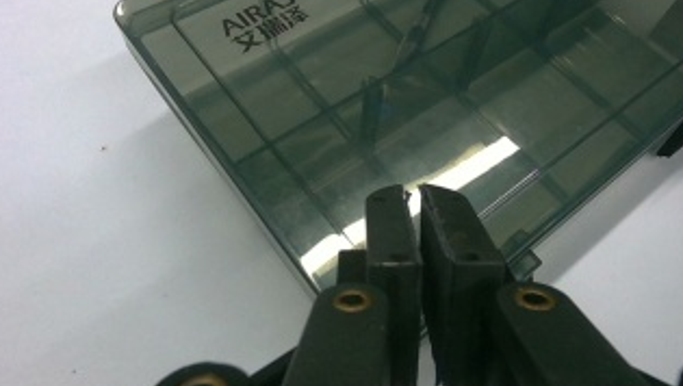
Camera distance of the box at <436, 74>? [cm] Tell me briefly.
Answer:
The estimated depth of the box at <436, 74> from the camera is 18.7 centimeters.
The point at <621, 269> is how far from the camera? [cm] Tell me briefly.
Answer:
Relative to the camera, the point at <621, 269> sits at a depth of 15.8 centimeters.
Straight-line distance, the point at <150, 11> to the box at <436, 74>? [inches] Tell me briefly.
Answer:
The straight-line distance between the point at <150, 11> and the box at <436, 74> is 4.2 inches.
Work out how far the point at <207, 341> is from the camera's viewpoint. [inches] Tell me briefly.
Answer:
Along the camera's viewing axis, the point at <207, 341> is 5.8 inches out.
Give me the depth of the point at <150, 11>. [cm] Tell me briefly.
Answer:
From where the picture was taken, the point at <150, 11> is about 16.1 centimeters away.
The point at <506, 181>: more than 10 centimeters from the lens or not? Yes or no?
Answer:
Yes
